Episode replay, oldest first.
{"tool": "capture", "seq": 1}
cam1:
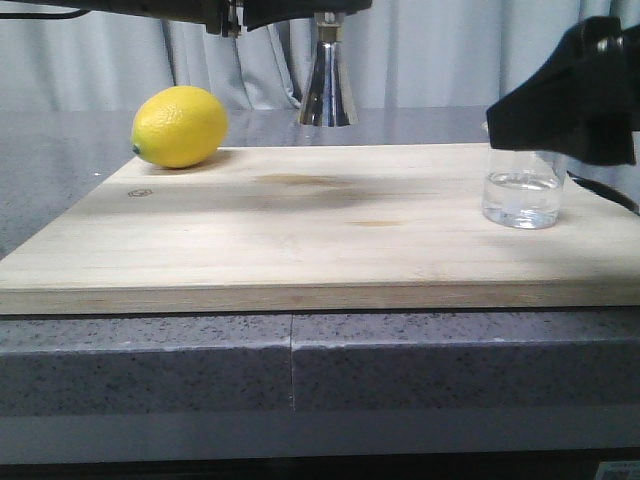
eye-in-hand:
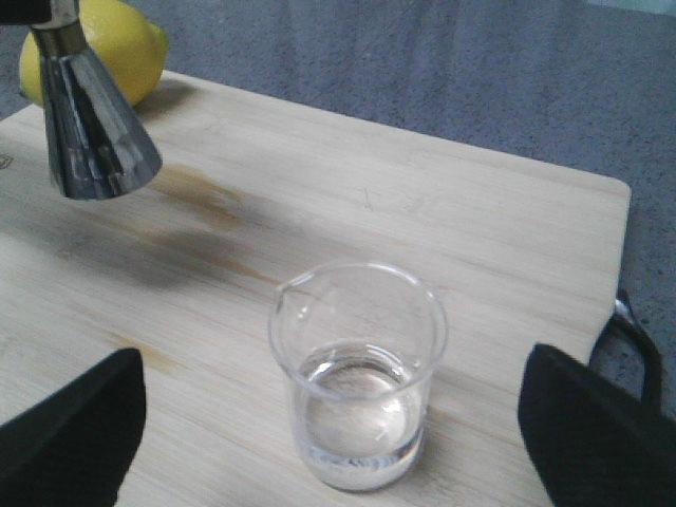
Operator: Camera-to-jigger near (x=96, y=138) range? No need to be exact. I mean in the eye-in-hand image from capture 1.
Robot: about 7 inches
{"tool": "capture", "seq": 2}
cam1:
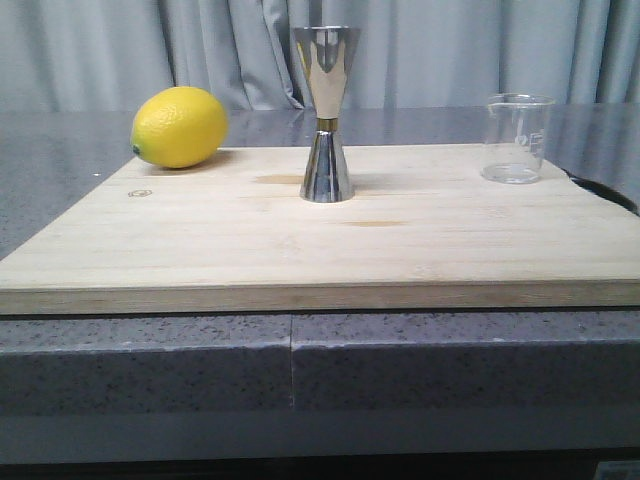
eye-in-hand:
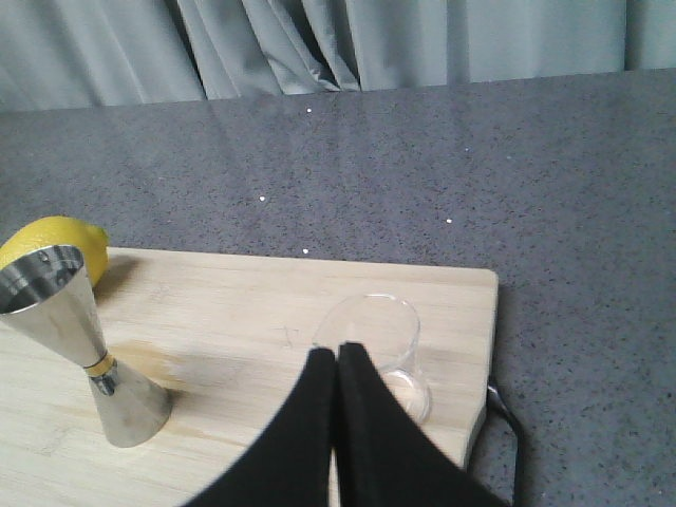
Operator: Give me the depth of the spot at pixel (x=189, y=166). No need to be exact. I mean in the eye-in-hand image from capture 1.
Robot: about 12 inches
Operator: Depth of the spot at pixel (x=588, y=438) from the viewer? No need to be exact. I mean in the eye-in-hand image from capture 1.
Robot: about 4 inches
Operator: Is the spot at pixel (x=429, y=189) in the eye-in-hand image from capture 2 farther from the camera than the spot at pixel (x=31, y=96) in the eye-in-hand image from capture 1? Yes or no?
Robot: yes
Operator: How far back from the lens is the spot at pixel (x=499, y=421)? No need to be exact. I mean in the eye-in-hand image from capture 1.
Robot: about 7 inches
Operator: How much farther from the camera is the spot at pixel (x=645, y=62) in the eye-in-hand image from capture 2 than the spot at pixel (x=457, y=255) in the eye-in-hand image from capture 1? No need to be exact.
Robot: 12 inches
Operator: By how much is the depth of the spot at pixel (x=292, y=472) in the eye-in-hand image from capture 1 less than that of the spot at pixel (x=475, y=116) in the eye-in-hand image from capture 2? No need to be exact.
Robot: 15 inches
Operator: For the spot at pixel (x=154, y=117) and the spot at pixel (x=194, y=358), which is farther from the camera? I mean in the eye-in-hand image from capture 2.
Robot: the spot at pixel (x=154, y=117)
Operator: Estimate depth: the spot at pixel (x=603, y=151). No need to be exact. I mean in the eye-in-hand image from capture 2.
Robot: about 18 inches
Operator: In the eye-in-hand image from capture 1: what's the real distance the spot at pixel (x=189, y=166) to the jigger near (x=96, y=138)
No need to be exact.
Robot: about 5 inches
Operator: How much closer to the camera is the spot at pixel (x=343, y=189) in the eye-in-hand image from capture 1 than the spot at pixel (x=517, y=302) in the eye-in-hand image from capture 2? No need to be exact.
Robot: 2 inches
